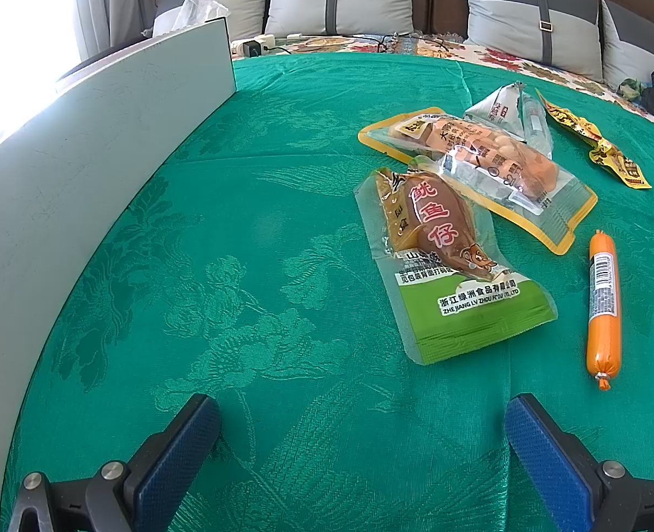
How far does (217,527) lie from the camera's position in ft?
0.269

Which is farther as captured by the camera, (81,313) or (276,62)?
(276,62)

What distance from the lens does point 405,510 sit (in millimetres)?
83

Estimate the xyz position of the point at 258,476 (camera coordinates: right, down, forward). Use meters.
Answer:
(-0.024, 0.069, 0.095)

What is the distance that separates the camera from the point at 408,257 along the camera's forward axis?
138 mm

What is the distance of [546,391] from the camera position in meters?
0.102

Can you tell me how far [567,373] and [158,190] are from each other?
268mm

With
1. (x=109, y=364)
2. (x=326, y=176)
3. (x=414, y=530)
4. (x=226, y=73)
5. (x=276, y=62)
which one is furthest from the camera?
(x=276, y=62)

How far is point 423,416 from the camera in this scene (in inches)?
4.09

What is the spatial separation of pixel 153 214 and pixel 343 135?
0.491 feet

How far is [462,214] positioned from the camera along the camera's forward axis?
142 mm

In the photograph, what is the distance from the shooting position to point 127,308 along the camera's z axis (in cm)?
14.9

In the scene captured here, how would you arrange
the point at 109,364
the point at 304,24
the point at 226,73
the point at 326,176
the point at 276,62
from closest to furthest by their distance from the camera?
the point at 109,364
the point at 326,176
the point at 226,73
the point at 276,62
the point at 304,24

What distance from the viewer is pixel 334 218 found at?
17.8 centimetres

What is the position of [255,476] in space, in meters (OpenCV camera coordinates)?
(-0.026, 0.069, 0.094)

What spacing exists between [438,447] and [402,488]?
0.019m

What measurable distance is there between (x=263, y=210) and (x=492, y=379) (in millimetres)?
146

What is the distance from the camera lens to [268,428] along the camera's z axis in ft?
0.348

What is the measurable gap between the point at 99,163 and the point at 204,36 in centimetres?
18.9

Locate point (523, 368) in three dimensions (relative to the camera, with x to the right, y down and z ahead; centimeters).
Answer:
(7.6, 3.9, 11.1)

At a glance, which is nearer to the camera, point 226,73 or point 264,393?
point 264,393

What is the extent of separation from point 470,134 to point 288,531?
0.729ft

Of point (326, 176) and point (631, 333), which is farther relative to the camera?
point (326, 176)
